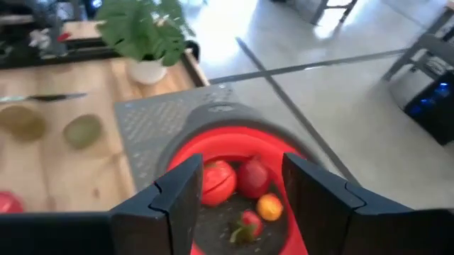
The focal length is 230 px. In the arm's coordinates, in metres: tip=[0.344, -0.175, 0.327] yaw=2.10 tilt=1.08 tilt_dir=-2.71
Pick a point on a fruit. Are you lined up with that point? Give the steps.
Fruit: pixel (220, 180)
Where the gripper would land if lowered straight down: below the picture
Gap right in the picture ≈ 0.011 m
Gap up in the picture ≈ 0.071 m
Picture right, in the arm's axes = (cos(yaw), sin(yaw)) = (cos(2.10), sin(2.10)) = (-0.505, 0.863)
Picture up, in the arm's axes = (-sin(yaw), cos(yaw)) = (-0.863, -0.505)
Move = gap right × picture right + gap up × picture up = 0.011 × (-0.505, 0.863) + 0.071 × (-0.863, -0.505) = (-0.067, -0.026) m
Target = tip + move = (0.344, -0.175) + (-0.067, -0.026) = (0.277, -0.201) m
Distance to move = √((-0.067)² + (-0.026)²) = 0.072 m
Lined up (within 0.02 m)? 0.072 ≥ 0.02, so no
